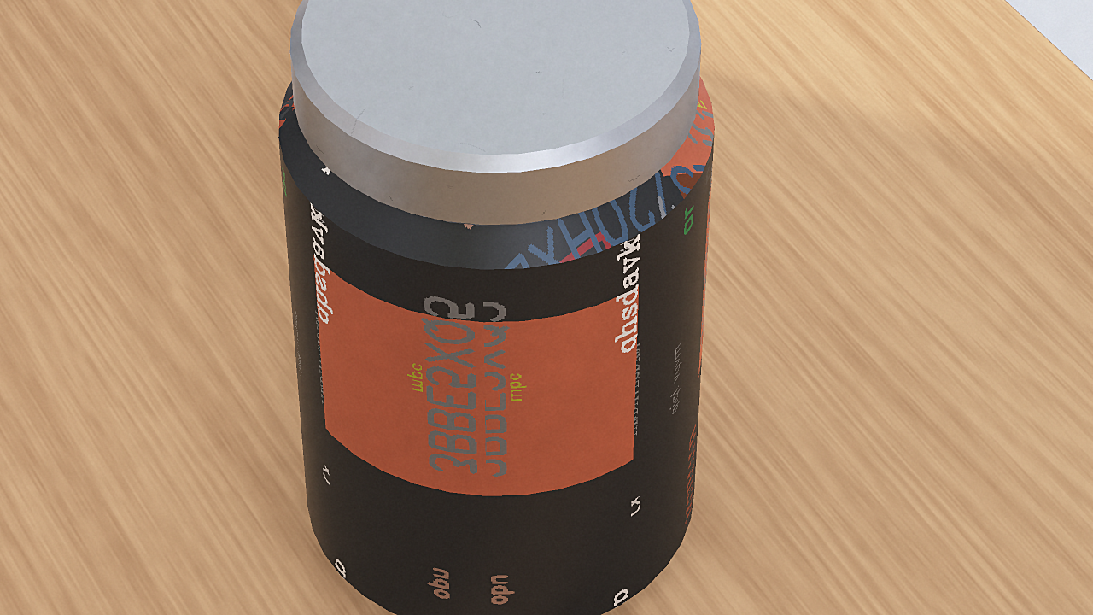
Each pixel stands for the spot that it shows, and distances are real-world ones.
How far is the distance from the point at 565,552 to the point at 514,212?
81 mm

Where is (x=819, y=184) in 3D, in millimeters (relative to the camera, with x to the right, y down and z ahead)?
(58, -26, 638)

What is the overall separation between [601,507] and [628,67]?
85 millimetres

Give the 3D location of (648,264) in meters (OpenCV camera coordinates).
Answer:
(0.017, -0.007, 0.489)

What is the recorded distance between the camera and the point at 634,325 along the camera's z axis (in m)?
0.50

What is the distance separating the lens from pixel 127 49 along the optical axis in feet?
2.20

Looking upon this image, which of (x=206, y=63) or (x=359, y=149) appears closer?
(x=359, y=149)

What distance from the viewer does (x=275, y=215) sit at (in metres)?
0.63

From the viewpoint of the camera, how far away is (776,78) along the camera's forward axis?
663mm

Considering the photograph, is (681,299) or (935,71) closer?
(681,299)

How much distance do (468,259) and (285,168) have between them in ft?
0.13

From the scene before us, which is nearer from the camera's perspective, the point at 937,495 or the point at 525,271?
the point at 525,271

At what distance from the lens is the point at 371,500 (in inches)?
20.69

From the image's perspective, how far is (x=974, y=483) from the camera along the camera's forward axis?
1.888 feet

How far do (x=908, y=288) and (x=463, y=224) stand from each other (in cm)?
16.4

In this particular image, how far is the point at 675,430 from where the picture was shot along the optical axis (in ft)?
1.73

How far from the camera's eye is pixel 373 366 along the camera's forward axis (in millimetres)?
501

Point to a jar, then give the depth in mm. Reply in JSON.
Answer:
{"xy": [498, 294], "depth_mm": 480}
